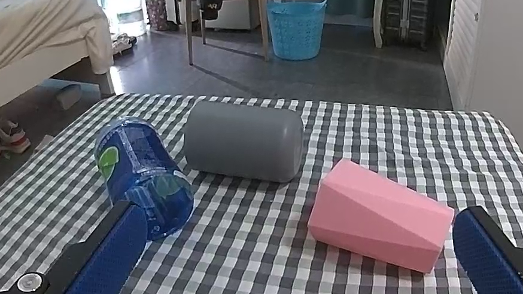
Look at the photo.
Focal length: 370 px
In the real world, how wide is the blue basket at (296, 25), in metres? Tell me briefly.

The blue basket at (296, 25) has a width of 0.294 m.

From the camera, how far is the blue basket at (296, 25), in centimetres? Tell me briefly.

The camera sees the blue basket at (296, 25) at a depth of 203.6 cm.

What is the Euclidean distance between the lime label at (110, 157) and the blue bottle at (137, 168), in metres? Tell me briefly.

Straight-line distance, the lime label at (110, 157) to the blue bottle at (137, 168): 0.049 m.

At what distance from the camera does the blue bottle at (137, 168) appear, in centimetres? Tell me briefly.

From the viewpoint of this photo, the blue bottle at (137, 168) is 25.7 cm away.

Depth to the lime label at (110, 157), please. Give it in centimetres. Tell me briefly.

The distance between the lens and the lime label at (110, 157) is 28.5 cm.

